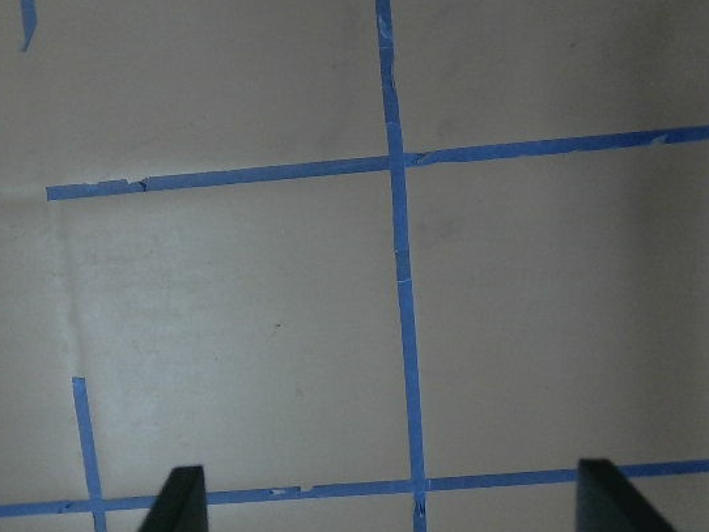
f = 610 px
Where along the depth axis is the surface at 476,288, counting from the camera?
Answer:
43.4 centimeters
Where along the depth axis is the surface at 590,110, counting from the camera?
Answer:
41.4 centimeters
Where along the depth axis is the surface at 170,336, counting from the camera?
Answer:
44.3 centimeters
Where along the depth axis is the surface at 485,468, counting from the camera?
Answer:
45.4 centimeters
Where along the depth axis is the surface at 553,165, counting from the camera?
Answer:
42.0 centimeters
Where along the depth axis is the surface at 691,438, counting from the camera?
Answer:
44.8 centimeters
